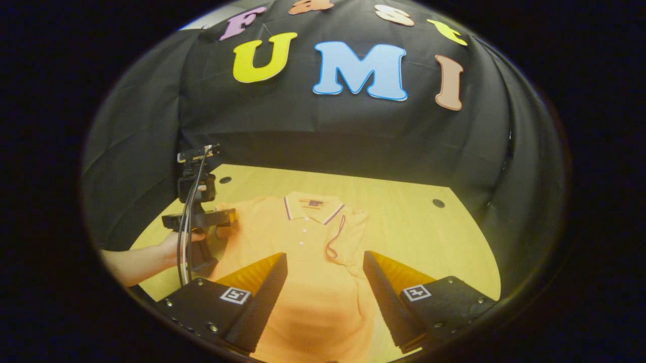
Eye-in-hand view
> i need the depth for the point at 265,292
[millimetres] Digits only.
78
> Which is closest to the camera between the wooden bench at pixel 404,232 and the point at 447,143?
wooden bench at pixel 404,232
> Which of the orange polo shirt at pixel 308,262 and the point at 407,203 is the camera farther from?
point at 407,203
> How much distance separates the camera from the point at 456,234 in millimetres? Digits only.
349
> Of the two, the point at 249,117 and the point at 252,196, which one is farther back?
point at 249,117
